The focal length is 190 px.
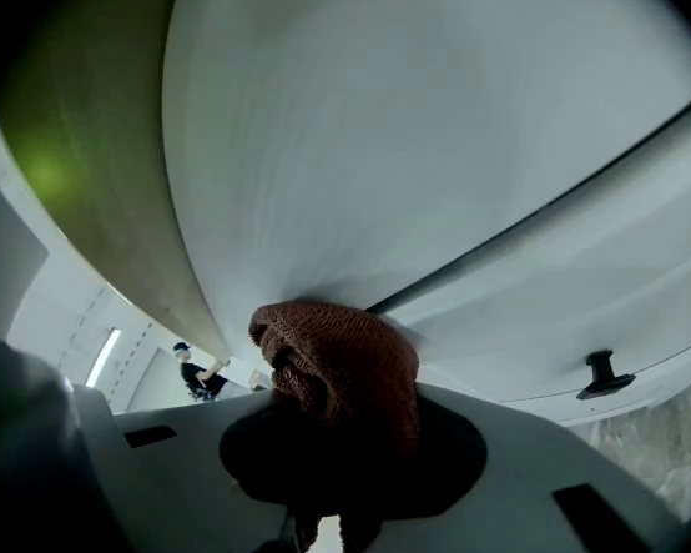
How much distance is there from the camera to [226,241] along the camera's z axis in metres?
0.064

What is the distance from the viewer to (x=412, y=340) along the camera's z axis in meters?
0.078

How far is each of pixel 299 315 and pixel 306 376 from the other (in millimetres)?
26

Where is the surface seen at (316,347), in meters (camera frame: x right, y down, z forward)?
(-0.011, 0.027, 0.068)

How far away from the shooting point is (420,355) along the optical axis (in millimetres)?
81

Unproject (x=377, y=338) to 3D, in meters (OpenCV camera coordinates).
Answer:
(0.013, 0.025, 0.073)

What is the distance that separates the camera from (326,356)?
2.63 inches

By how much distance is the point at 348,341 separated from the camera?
2.79 inches

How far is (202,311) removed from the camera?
15.8 centimetres

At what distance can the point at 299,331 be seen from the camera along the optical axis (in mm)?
72

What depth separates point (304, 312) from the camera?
0.079m

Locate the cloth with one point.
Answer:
(351,366)
